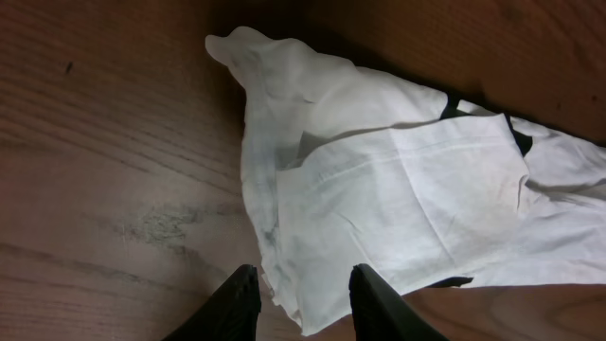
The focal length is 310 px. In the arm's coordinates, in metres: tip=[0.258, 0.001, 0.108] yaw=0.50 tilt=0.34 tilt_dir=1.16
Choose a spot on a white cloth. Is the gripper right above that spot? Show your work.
White cloth: pixel (385, 195)
Spot straight below the gripper: (260, 186)
Error right in the image: about 0.084 m
Error up in the image: about -0.012 m
Image right, in the arm's axes = (cos(yaw), sin(yaw)) = (cos(0.50), sin(0.50)) = (0.878, 0.479)
Image up, in the arm's axes = (-sin(yaw), cos(yaw)) = (-0.479, 0.878)
Move = error right * image right + error up * image up = 0.084 * (0.878, 0.479) + (-0.012) * (-0.479, 0.878) = (0.080, 0.030) m
Target = tip + move = (0.258, 0.001) + (0.080, 0.030) = (0.338, 0.031) m
Length of the move = sqrt(0.080^2 + 0.030^2) = 0.085 m
Lined up (within 0.02 m)? 0.085 >= 0.02, so no
